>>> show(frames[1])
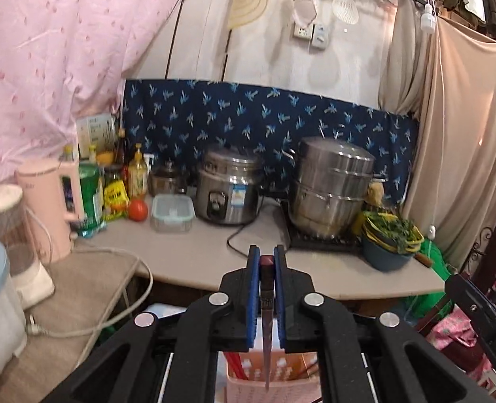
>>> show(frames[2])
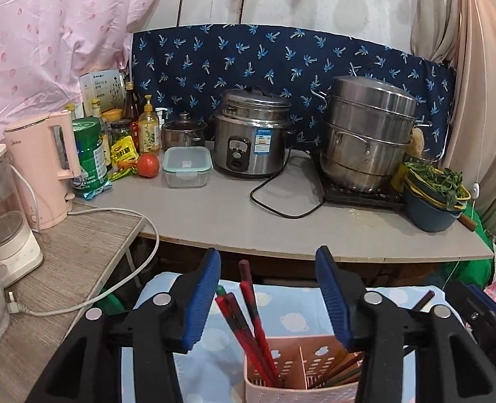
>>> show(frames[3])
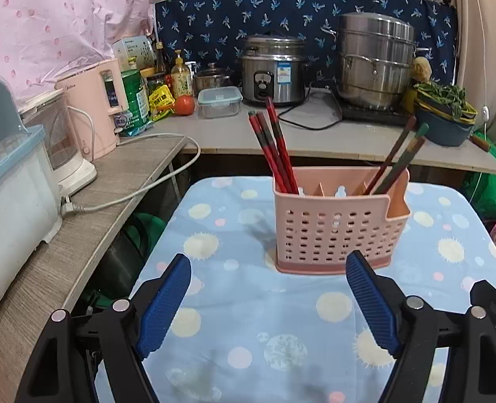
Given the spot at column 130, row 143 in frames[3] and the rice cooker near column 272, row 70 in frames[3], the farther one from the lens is the rice cooker near column 272, row 70 in frames[3].
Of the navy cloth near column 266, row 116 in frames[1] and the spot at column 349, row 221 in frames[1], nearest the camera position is the spot at column 349, row 221 in frames[1].
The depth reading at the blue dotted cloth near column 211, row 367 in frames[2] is 31.2 centimeters.
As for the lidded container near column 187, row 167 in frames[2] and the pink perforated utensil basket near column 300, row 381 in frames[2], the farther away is the lidded container.
